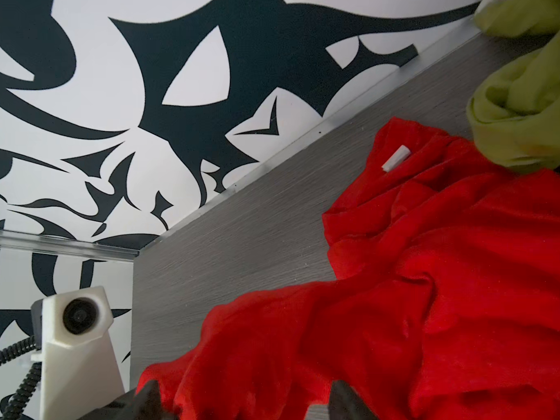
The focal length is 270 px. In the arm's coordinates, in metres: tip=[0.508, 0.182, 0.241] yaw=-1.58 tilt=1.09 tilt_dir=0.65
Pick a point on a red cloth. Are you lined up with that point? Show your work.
Red cloth: at (484, 322)
Spot straight below the gripper: (445, 354)
Error right in the image ≈ 0.044 m
Error up in the image ≈ 0.022 m
Image right, in the arm's axes = (cos(yaw), sin(yaw)) = (cos(-1.58), sin(-1.58)) = (-0.009, -1.000)
Image up, in the arm's axes = (-sin(yaw), cos(yaw)) = (1.000, -0.009)
Move = error right × image right + error up × image up = 0.044 × (-0.009, -1.000) + 0.022 × (1.000, -0.009) = (0.022, -0.044) m
New position = tip + move = (0.508, 0.182) + (0.022, -0.044) = (0.530, 0.138) m
Length of the move = √(0.022² + (-0.044)²) = 0.049 m
Lined up (within 0.02 m)? 0.049 ≥ 0.02, so no
